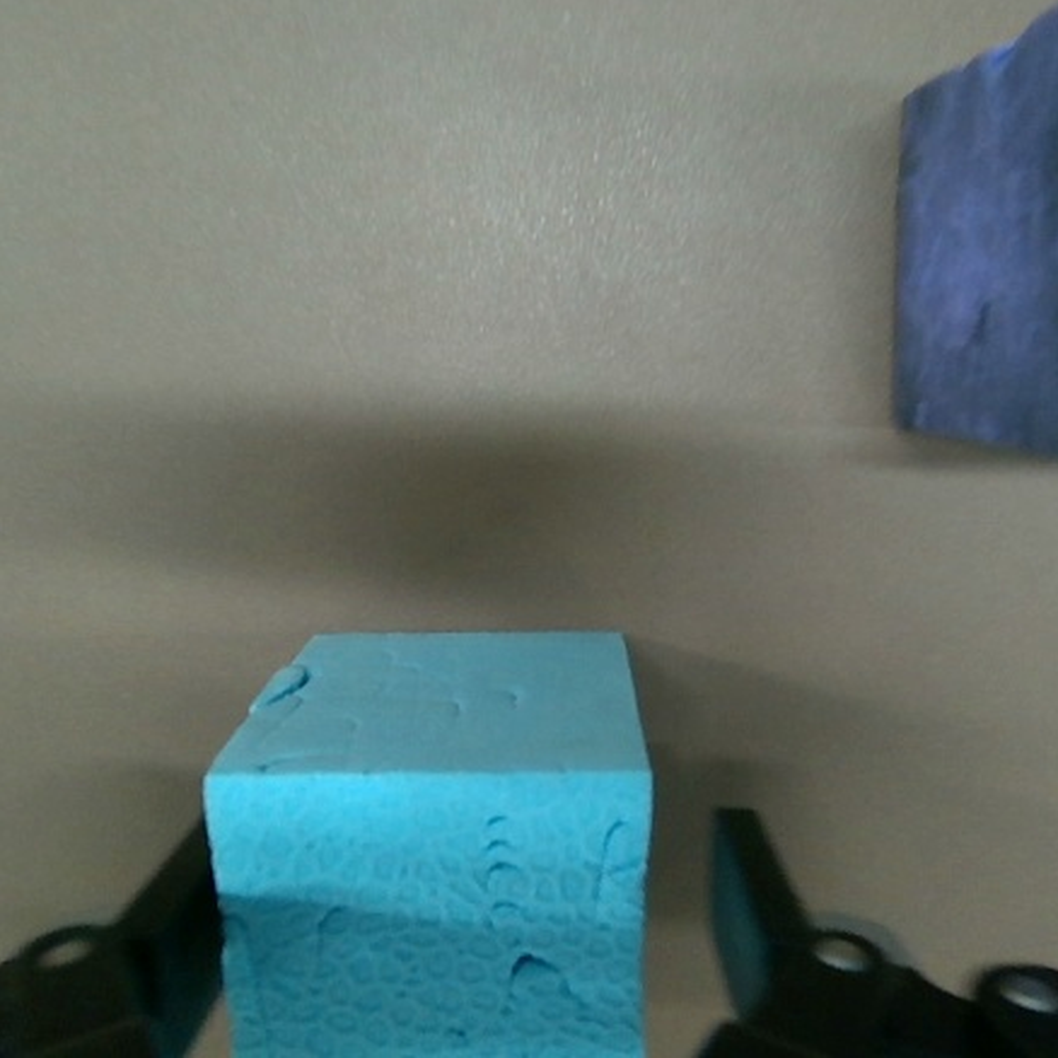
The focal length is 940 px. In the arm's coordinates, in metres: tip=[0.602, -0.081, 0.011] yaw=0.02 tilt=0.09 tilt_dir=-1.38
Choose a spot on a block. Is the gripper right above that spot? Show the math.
Block: at (426, 803)
Spot straight below the gripper: (485, 842)
Gap right in the picture ≈ -0.004 m
Gap up in the picture ≈ 0.029 m
Picture right, in the arm's axes = (cos(yaw), sin(yaw)) = (cos(0.02), sin(0.02)) = (1.000, 0.020)
Picture up, in the arm's axes = (-sin(yaw), cos(yaw)) = (-0.020, 1.000)
Move = gap right × picture right + gap up × picture up = -0.004 × (1.000, 0.020) + 0.029 × (-0.020, 1.000) = (-0.005, 0.029) m
New position = tip + move = (0.602, -0.081) + (-0.005, 0.029) = (0.597, -0.052) m
Distance to move = √((-0.005)² + 0.029²) = 0.029 m
Lined up (within 0.02 m)? 0.029 ≥ 0.02, so no
